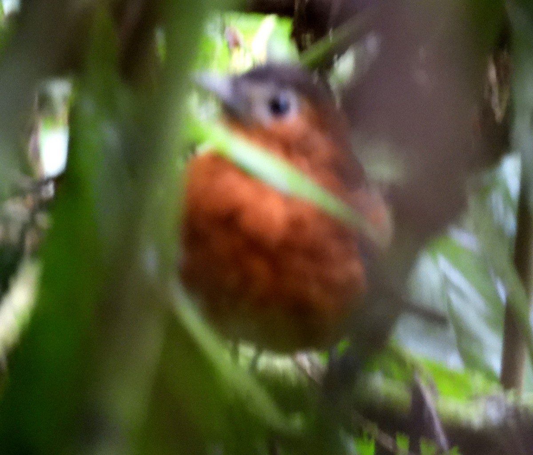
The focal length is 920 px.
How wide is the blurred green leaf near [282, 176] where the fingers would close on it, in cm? 0.8
